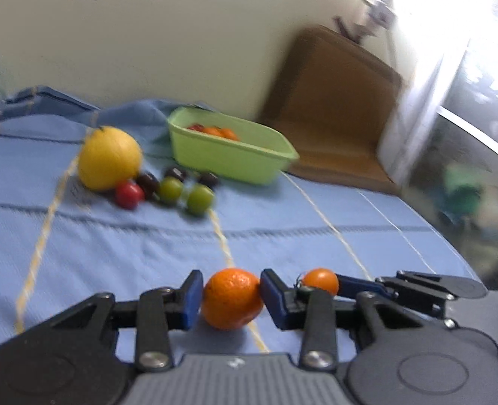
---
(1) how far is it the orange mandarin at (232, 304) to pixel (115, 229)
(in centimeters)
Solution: 13.9 centimetres
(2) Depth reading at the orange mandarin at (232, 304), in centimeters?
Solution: 14.3 centimetres
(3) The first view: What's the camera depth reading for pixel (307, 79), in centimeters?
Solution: 48.1 centimetres
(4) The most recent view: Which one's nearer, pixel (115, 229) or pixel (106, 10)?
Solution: pixel (115, 229)
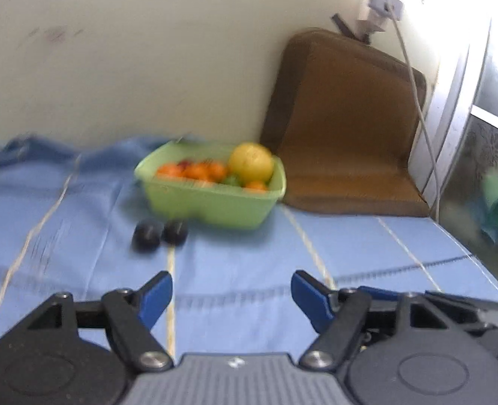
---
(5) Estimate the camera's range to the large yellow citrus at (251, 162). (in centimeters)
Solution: 36.9 centimetres
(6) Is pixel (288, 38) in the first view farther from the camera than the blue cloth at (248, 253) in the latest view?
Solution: yes
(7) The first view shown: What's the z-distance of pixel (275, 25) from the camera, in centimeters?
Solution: 42.1 centimetres
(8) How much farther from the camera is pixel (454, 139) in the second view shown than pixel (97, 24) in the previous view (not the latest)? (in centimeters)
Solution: 20.2 centimetres
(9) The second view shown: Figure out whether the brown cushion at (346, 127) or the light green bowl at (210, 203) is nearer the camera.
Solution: the light green bowl
